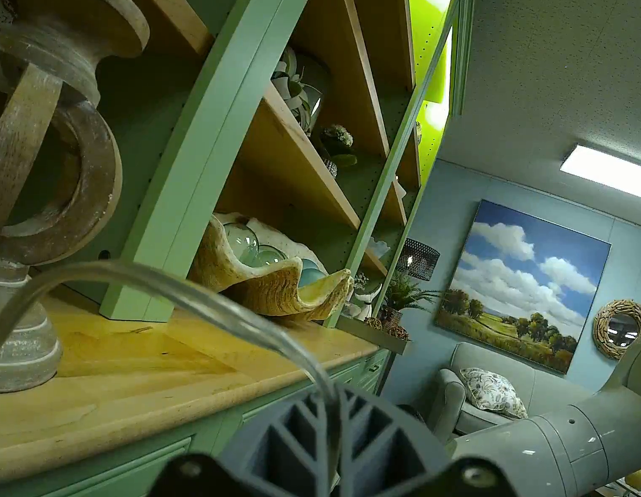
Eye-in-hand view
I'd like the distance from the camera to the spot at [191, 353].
0.41 meters.
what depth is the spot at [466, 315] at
3.64 meters.
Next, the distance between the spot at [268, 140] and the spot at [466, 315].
3.31 meters.
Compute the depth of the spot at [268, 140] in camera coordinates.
0.77 meters.
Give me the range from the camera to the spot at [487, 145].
3.42 meters.
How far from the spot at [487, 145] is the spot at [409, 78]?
2.39 meters.
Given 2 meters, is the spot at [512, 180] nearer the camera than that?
No.
